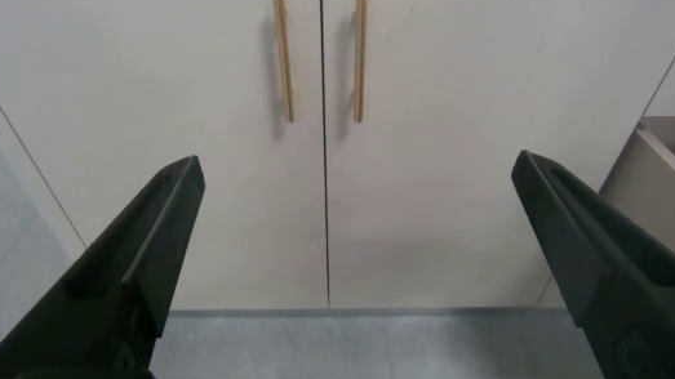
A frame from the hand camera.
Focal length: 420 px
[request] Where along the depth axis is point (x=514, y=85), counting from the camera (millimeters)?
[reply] 503mm
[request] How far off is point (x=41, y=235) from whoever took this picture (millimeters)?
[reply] 625mm
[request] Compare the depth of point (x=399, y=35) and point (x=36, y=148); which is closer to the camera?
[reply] point (x=399, y=35)
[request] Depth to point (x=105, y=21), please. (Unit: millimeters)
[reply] 432mm
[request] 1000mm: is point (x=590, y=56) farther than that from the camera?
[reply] nope
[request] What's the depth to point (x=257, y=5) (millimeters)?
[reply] 427mm
